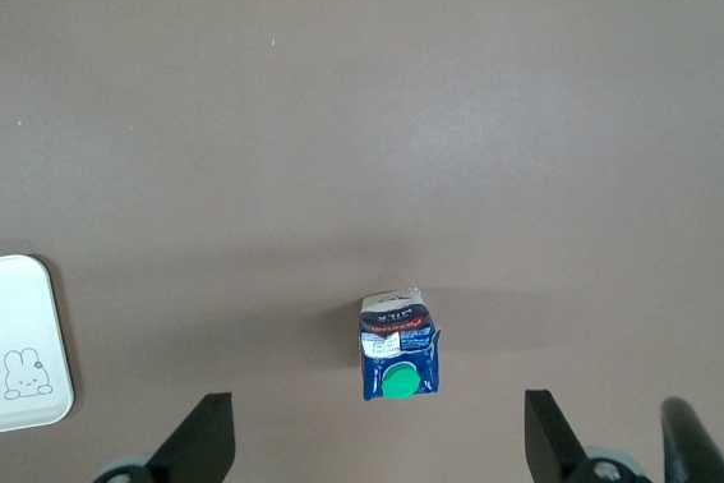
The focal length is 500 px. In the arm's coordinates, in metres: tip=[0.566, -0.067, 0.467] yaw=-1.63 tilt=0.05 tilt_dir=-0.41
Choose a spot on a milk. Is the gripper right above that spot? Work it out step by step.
Milk: pixel (400, 360)
Where the gripper would land: (394, 239)
Offset right in the picture ≈ 0.006 m
Offset up in the picture ≈ -0.086 m
Picture right, in the arm's axes = (cos(yaw), sin(yaw)) = (cos(-1.63), sin(-1.63)) = (-0.059, -0.998)
Picture up, in the arm's axes = (-sin(yaw), cos(yaw)) = (0.998, -0.059)
Move = offset right × picture right + offset up × picture up = 0.006 × (-0.059, -0.998) + (-0.086) × (0.998, -0.059) = (-0.086, -0.001) m
Goal = tip + move = (0.566, -0.067) + (-0.086, -0.001) = (0.480, -0.068) m
Distance to move = √((-0.086)² + (-0.001)²) = 0.086 m
Lined up (within 0.02 m)? 0.086 ≥ 0.02, so no
